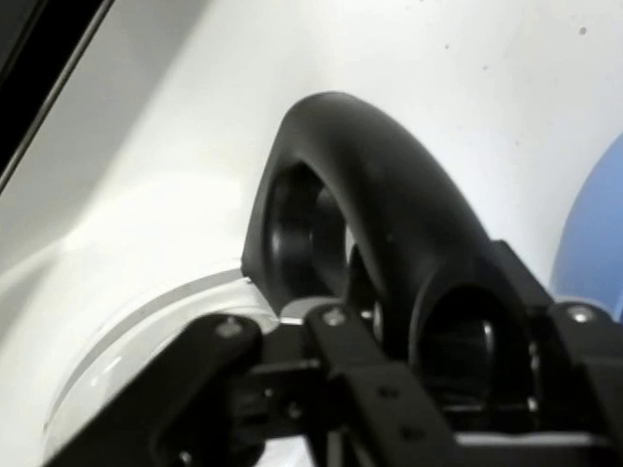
The camera is separated from point (93,30) by 19 centimeters.
The camera is separated from point (584,448) by 10 centimeters.
The camera is separated from point (286,164) by 20 centimeters.
The camera is separated from point (62,172) by 21 centimeters.
The camera is separated from point (332,353) by 12 centimeters.
The camera is separated from point (256,372) by 12 centimeters.
Along the camera's viewing axis, point (517,56) is 23 centimeters out.
The 3D distance between point (62,172) and point (256,372) comes to 13 centimeters.
